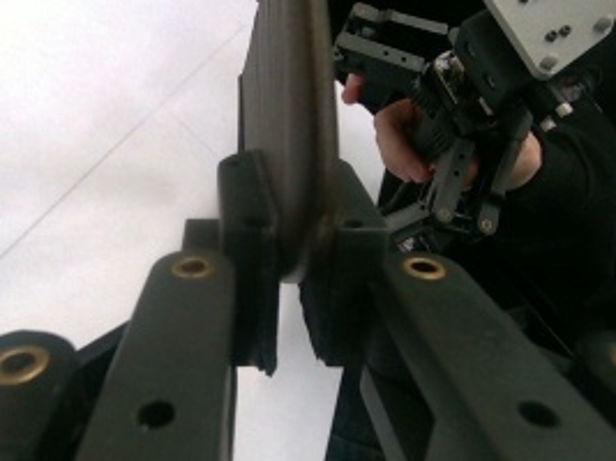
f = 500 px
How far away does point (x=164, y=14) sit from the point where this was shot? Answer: 39.0 centimetres.
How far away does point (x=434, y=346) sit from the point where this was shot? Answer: 6.6 centimetres.
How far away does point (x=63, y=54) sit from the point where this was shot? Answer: 29.0 centimetres.
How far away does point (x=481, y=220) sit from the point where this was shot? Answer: 26.6 centimetres.
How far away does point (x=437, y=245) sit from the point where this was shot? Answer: 27.5 centimetres.
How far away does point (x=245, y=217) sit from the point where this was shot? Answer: 9.1 centimetres.
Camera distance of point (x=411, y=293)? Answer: 7.8 centimetres.
